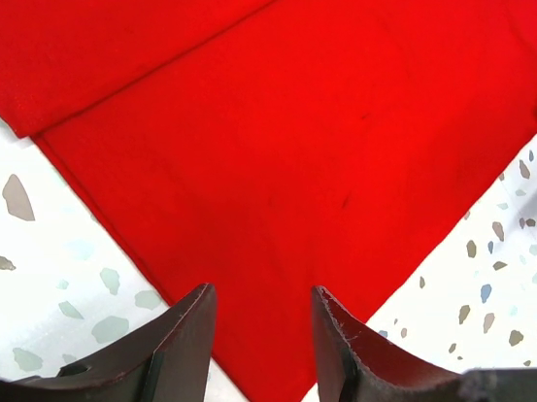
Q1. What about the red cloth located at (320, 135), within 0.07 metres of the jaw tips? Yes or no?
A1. no

